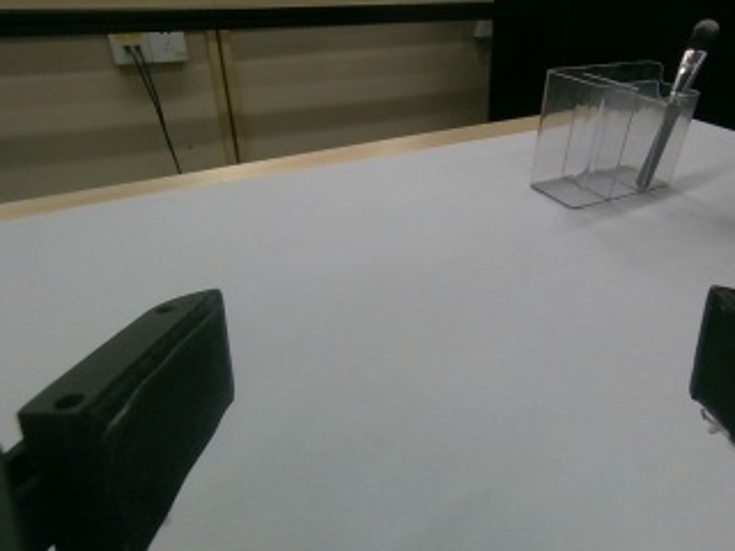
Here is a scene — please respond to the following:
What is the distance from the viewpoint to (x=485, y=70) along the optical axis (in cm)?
184.3

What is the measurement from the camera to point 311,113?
63.67 inches

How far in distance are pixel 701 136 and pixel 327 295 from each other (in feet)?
1.720

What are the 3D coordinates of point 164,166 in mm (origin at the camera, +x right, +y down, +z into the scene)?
(-574, -310, 1470)

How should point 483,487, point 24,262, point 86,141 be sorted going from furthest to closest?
point 86,141
point 24,262
point 483,487

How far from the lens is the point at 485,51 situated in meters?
1.801

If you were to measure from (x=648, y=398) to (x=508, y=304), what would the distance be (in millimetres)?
93

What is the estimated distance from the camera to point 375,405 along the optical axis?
232 millimetres

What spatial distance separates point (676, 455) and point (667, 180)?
1.045 feet

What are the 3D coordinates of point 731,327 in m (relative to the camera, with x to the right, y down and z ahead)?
(0.060, 0.009, 0.077)

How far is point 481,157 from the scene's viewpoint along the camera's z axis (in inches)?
19.91

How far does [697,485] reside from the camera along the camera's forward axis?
0.620 ft

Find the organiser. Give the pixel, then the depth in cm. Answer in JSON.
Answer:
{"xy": [614, 132], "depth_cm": 37.3}

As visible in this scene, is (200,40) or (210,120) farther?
(210,120)

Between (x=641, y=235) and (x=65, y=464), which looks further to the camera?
(x=641, y=235)

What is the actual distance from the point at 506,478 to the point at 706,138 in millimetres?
554

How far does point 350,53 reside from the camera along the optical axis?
157.4 cm

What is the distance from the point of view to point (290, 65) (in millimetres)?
1512
